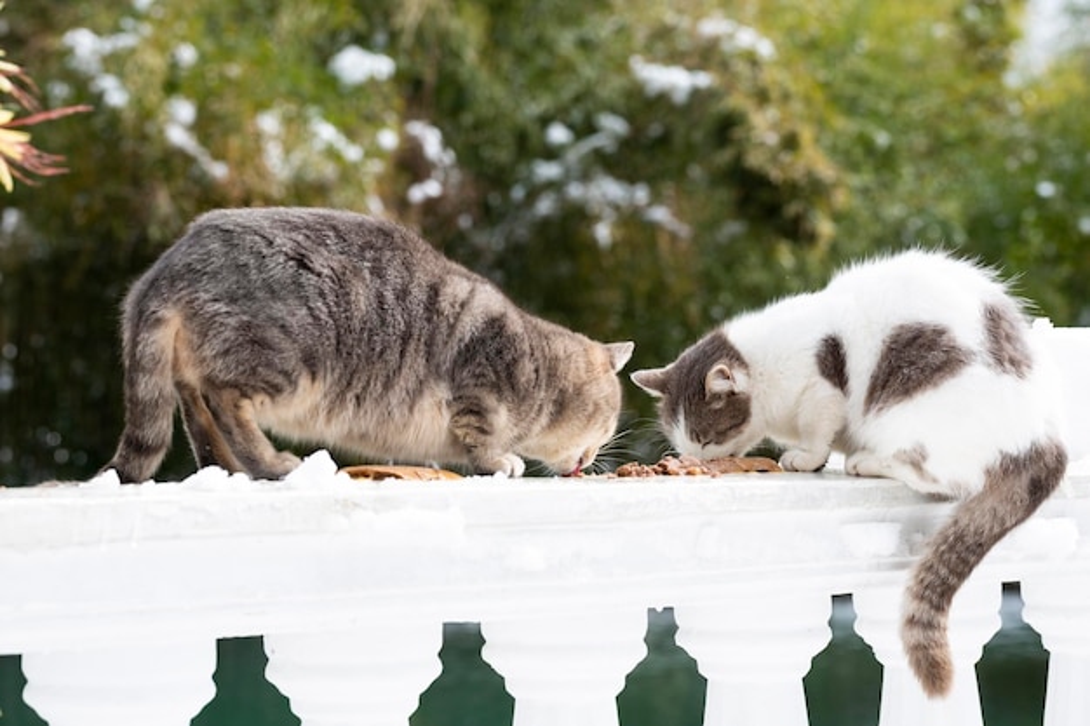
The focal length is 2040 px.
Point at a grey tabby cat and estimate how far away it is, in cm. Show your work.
Pixel: (350, 356)
Edges: (126, 324), (617, 387)
Size in pixels = √((617 − 126)² + (387 − 324)²) = 495 px
Real size ≈ 43.0 cm
Distance = focal length × real size / size in pixels = 2040 × 43.0 / 495 = 177.2 cm
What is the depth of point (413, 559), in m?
1.259
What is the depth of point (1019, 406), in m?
1.570
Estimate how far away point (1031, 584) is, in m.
1.572
